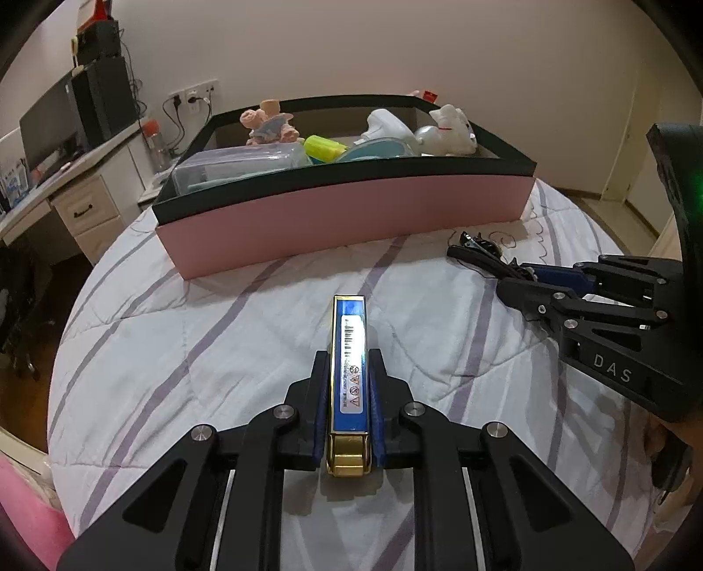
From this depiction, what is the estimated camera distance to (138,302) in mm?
146

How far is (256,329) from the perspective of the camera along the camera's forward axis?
136 millimetres

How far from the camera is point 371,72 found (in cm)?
98.5

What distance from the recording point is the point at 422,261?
16.9 cm

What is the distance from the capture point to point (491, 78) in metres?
1.029

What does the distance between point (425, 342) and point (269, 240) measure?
108mm

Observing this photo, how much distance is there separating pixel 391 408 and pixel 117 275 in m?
0.221

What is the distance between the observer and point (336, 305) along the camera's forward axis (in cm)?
12.4

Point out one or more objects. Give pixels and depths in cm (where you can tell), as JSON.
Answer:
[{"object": "blue-and-gold box", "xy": [349, 374], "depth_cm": 10.5}, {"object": "black hair clip", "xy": [479, 255], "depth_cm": 16.1}, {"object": "quilt", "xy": [185, 352], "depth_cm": 12.5}, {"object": "pink bin", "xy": [352, 220], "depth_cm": 16.6}, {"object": "white toy", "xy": [448, 128], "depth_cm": 20.6}, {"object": "clear case", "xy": [240, 165]}]

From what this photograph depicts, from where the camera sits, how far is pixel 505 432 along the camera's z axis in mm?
64

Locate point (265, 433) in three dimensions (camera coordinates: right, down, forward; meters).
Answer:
(-0.023, 0.042, 0.069)

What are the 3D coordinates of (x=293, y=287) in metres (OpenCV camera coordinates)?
(-0.029, -0.001, 0.155)

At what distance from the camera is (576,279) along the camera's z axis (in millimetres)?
124

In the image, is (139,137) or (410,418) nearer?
(410,418)

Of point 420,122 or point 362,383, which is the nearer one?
point 362,383

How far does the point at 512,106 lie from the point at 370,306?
1.877 meters

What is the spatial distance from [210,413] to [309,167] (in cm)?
13.3

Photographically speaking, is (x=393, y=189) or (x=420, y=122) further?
(x=420, y=122)
